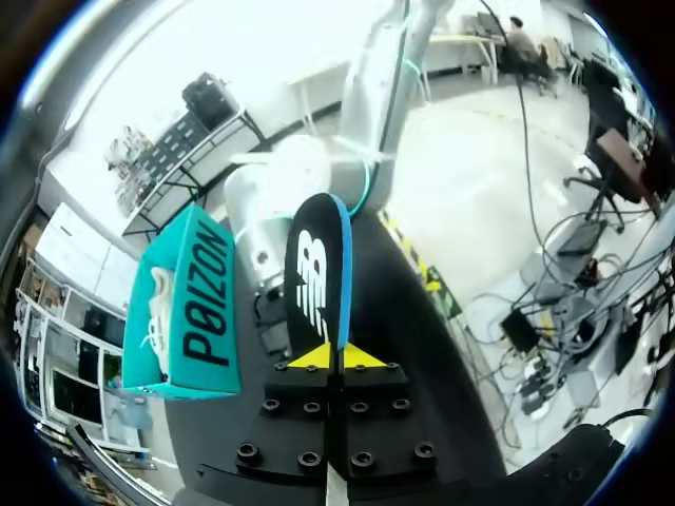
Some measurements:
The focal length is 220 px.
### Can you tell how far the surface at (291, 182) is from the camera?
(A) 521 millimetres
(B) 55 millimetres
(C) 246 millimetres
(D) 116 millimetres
C

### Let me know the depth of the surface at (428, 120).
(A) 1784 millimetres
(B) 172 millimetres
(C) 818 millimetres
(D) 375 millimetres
A

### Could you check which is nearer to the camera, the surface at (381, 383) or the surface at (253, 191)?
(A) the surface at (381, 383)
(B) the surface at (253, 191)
A

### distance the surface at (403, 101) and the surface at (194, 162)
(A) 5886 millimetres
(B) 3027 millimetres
B

